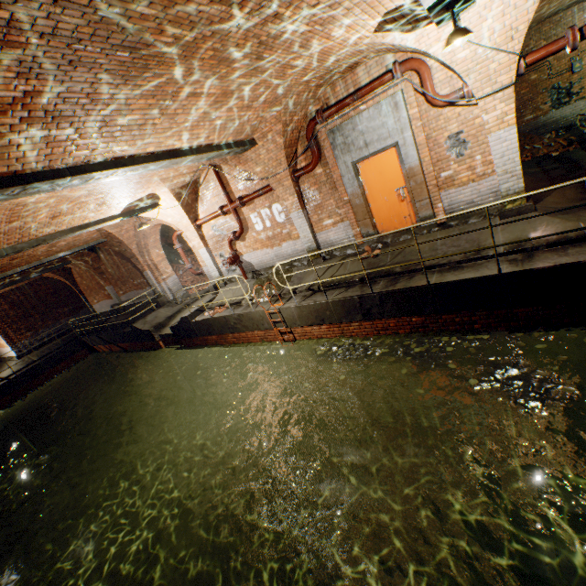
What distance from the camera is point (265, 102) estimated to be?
6.17 metres

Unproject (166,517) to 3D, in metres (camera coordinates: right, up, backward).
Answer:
(-4.37, -7.74, -10.09)

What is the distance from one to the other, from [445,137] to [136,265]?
1517 centimetres

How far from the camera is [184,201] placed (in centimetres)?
1093

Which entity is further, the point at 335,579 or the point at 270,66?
the point at 335,579

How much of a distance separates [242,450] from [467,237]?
10421mm

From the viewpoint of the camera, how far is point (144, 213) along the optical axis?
37.7 ft

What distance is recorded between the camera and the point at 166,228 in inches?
790

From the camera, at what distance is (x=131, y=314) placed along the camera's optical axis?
1759cm

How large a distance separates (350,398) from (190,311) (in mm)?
6869

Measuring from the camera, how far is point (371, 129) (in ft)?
23.8

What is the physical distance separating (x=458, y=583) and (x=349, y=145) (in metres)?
9.99

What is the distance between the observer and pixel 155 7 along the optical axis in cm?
264

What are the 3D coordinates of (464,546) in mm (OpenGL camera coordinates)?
(3616, -5333, -6172)

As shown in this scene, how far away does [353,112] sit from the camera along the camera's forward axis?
7.19 m

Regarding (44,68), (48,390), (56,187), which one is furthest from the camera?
(48,390)

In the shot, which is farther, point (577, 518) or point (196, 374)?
point (196, 374)

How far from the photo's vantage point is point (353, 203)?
8352 millimetres

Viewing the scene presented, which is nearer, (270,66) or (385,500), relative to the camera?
(270,66)

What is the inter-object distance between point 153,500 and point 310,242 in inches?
450

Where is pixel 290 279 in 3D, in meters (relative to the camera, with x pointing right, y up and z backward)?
(-0.08, 0.46, -10.10)

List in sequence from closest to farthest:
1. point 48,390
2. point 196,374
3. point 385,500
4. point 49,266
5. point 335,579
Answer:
point 335,579 < point 385,500 < point 196,374 < point 49,266 < point 48,390

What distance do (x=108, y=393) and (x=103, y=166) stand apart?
19719 mm
